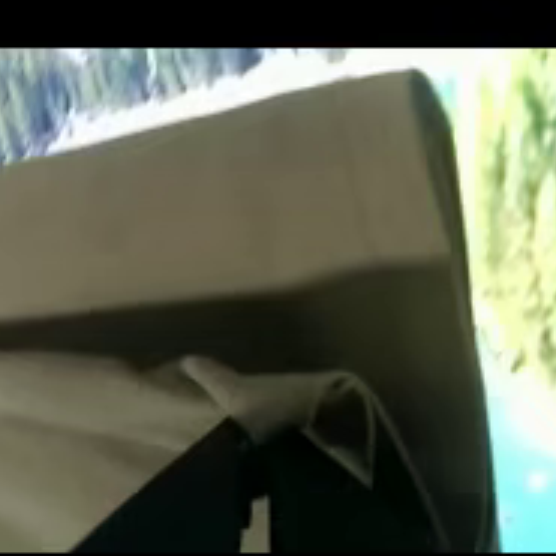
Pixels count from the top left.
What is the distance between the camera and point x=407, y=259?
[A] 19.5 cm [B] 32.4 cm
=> [A]
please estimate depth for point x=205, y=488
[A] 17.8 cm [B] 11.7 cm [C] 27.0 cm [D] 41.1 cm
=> [B]
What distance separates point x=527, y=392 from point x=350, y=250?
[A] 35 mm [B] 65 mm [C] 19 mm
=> [B]
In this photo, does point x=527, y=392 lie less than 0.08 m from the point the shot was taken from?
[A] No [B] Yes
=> [A]
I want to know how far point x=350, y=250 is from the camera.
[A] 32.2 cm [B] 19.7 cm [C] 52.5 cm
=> [B]
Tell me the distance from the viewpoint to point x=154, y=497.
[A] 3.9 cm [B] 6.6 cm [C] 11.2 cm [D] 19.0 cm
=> [C]
